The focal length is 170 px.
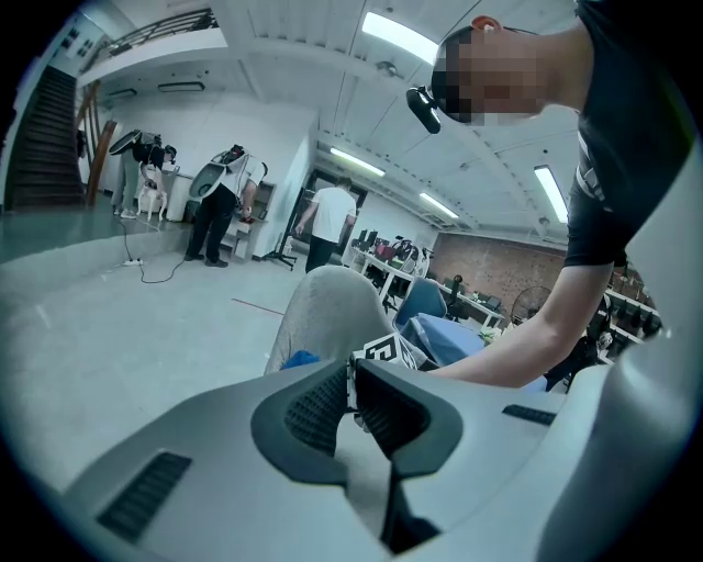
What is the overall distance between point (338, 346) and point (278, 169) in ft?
9.89

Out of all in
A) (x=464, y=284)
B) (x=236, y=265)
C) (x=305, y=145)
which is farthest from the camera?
(x=464, y=284)

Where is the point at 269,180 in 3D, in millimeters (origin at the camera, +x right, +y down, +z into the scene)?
(-1350, -1615, 2377)

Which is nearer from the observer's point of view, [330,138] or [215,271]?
[215,271]

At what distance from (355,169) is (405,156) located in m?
1.68

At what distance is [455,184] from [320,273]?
13.523ft

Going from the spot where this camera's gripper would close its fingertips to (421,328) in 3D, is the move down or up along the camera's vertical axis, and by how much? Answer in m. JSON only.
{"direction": "down", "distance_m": 0.205}

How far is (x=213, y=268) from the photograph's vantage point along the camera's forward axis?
177.5cm

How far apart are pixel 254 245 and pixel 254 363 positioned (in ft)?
7.26

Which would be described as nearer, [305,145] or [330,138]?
[305,145]

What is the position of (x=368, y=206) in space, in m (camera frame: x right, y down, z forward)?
(0.527, -2.090, 4.682)

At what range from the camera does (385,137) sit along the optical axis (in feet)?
8.31

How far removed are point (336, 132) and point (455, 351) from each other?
410.2cm

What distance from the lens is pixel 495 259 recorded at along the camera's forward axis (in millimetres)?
3476

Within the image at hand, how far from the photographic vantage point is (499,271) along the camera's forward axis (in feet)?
10.90

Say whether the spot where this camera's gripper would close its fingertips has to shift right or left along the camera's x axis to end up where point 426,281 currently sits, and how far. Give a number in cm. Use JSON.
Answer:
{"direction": "right", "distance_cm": 61.5}

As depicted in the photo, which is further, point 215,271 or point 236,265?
point 236,265

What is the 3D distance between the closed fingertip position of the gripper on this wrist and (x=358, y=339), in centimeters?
37.0

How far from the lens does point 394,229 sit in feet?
16.07

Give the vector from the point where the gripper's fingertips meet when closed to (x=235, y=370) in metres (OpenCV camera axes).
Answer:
(-0.698, 0.508, 0.690)

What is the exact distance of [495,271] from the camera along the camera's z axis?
3.41 m

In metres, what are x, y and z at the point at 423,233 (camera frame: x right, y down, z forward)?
(2.348, -1.424, 5.016)

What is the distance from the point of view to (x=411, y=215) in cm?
484.8

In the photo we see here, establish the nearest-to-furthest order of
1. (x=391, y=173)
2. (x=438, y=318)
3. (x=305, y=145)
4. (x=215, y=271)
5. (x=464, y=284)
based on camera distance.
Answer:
(x=438, y=318)
(x=215, y=271)
(x=305, y=145)
(x=391, y=173)
(x=464, y=284)

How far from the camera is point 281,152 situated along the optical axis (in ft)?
7.47

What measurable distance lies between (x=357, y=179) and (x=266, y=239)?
317.9 cm

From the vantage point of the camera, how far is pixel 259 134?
2089 mm
